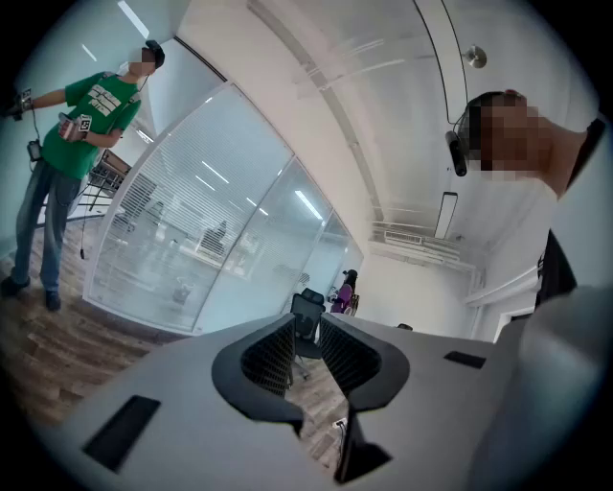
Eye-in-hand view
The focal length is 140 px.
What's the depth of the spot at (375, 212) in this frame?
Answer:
351.2 centimetres
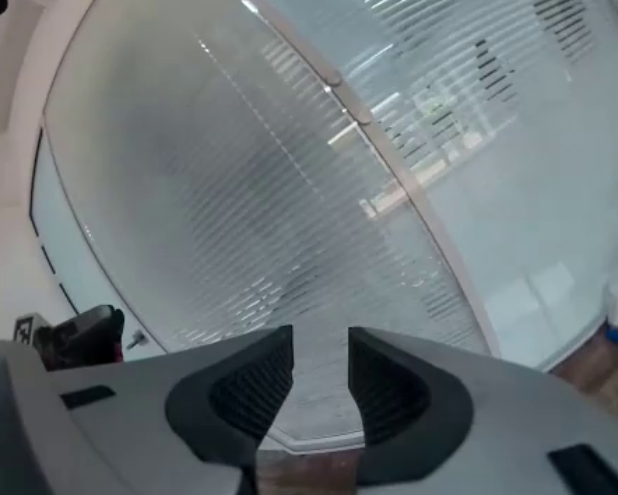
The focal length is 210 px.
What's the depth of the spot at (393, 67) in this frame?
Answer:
29.2 centimetres
